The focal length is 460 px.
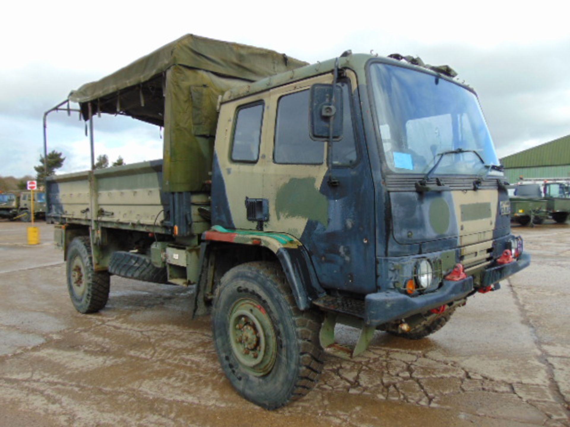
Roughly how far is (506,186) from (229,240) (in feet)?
7.94

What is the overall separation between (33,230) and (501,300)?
15.3 m

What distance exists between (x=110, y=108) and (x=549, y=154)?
43.3 metres

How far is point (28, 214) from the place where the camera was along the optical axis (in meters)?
30.9

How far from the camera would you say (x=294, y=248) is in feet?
10.9

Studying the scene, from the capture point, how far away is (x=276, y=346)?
3367mm

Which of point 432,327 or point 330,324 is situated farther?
point 432,327

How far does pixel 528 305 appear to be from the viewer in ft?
20.8

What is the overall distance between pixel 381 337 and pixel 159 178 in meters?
2.94

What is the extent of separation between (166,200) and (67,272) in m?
3.19

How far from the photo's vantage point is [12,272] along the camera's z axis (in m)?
10.0

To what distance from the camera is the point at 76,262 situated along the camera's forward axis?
21.6ft

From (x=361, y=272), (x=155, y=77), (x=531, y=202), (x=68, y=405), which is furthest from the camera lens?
(x=531, y=202)

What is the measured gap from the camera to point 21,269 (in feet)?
34.0

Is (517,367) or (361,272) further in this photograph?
(517,367)

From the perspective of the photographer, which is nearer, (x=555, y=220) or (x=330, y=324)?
(x=330, y=324)

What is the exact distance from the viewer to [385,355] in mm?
4516

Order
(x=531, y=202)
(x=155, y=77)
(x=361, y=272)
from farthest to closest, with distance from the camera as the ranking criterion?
(x=531, y=202), (x=155, y=77), (x=361, y=272)

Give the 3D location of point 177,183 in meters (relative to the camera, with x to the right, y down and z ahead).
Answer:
(-1.02, -0.29, 4.35)

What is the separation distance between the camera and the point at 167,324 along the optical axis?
580 cm

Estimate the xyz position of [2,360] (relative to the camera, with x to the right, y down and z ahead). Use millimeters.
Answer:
(-2876, 1499, 4652)

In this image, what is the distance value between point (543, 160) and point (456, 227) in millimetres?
43721

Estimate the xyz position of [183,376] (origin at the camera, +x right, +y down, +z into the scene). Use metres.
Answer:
(-0.92, 1.48, 4.15)
